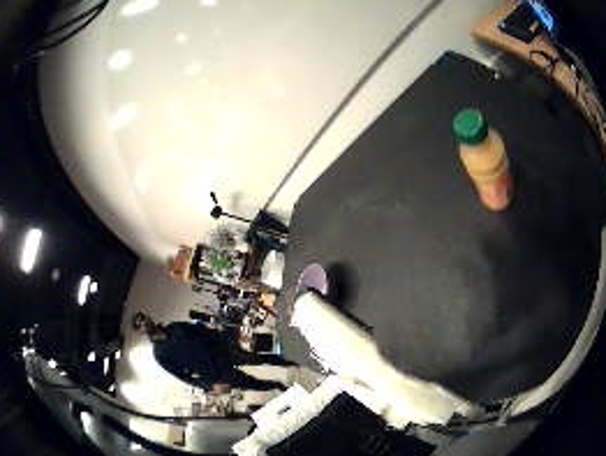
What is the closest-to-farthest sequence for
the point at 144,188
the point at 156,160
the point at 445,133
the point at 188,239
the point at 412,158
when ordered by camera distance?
1. the point at 445,133
2. the point at 412,158
3. the point at 156,160
4. the point at 144,188
5. the point at 188,239

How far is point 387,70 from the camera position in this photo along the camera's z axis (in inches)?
18.15

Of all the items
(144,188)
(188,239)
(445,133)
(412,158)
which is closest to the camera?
(445,133)

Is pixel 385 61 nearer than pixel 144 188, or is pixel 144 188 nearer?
pixel 385 61

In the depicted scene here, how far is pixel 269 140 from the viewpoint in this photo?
0.821 metres

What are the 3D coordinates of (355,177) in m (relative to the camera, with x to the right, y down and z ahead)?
(0.204, -0.195, 0.656)

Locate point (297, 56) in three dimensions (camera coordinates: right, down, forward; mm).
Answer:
(-17, -621, 466)

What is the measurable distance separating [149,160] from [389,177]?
1559mm

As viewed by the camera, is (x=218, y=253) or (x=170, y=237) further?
(x=170, y=237)

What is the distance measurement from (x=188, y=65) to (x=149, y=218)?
218.3 cm

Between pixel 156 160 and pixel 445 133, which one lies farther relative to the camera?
pixel 156 160

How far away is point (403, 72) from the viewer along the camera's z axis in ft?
1.478

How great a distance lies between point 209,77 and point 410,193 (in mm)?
894

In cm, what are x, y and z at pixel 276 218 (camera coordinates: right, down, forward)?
(-21.9, -7.4, 145.0)

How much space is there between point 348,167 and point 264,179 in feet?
1.841

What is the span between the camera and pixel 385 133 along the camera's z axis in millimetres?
554

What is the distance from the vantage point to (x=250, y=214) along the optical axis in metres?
1.440

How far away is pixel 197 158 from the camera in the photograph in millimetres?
967

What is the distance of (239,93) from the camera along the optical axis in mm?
612

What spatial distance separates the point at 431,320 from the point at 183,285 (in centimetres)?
662.1

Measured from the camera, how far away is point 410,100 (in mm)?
459

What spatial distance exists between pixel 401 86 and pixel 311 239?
0.753 metres

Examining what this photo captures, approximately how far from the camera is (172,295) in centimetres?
479.6
